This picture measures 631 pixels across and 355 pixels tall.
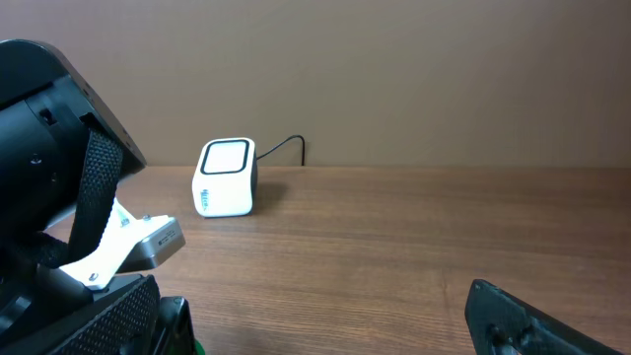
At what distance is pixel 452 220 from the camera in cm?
44.6

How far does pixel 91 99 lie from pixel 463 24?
529 mm

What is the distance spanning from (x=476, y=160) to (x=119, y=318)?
2.054ft

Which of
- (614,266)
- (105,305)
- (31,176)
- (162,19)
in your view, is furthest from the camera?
(162,19)

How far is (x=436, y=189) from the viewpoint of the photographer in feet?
1.727

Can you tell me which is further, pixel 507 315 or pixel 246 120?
pixel 246 120

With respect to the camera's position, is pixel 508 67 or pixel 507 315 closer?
pixel 507 315

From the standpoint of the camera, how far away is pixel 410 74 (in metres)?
0.540

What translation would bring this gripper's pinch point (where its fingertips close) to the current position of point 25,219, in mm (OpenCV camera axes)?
(-111, -18, 28)

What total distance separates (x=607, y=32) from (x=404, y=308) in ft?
1.669

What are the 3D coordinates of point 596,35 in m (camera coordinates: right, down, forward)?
(0.423, -0.210, 0.472)

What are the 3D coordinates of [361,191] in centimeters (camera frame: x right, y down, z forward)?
(8.2, 2.6, 53.7)

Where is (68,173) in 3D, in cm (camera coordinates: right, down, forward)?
(-9.6, -0.1, 12.4)

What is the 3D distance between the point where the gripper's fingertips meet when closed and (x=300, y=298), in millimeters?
260

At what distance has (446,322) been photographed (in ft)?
0.978

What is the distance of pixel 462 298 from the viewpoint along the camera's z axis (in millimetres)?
322

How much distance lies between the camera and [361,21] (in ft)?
1.688

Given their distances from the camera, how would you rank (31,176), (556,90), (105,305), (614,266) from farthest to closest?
1. (556,90)
2. (614,266)
3. (31,176)
4. (105,305)

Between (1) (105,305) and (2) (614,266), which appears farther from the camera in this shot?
(2) (614,266)

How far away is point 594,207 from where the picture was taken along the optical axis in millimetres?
450

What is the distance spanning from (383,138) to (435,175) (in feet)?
0.377

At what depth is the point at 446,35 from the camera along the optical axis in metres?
0.504

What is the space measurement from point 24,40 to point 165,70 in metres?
0.549

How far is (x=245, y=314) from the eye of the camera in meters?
0.323

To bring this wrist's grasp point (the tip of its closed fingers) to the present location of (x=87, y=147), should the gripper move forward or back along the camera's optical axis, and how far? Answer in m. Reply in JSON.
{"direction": "forward", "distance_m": 0.031}

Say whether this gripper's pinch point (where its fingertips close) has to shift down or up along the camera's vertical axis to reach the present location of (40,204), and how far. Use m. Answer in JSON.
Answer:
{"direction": "up", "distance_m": 0.024}

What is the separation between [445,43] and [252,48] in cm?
32.3
